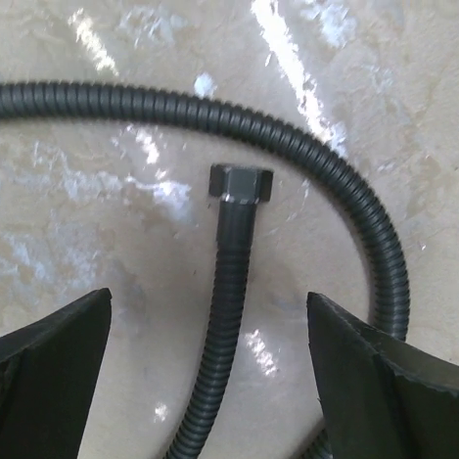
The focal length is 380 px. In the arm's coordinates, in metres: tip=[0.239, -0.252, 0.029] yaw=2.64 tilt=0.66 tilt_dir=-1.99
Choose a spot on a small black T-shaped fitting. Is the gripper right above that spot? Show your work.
Small black T-shaped fitting: pixel (240, 186)
Spot straight below the gripper: (209, 293)
Offset right in the image ~ 0.012 m
Offset up in the image ~ 0.044 m
Image right, in the arm's axes = (cos(yaw), sin(yaw)) = (cos(2.64), sin(2.64)) = (-0.877, 0.481)
Image up, in the arm's axes = (-sin(yaw), cos(yaw)) = (-0.481, -0.877)
Move = offset right * image right + offset up * image up = 0.012 * (-0.877, 0.481) + 0.044 * (-0.481, -0.877) = (-0.032, -0.033) m
New position = tip + move = (0.239, -0.252) + (-0.032, -0.033) = (0.207, -0.285) m
Distance to move = sqrt((-0.032)**2 + (-0.033)**2) = 0.046 m
Lined up (within 0.02 m)? 0.046 >= 0.02, so no
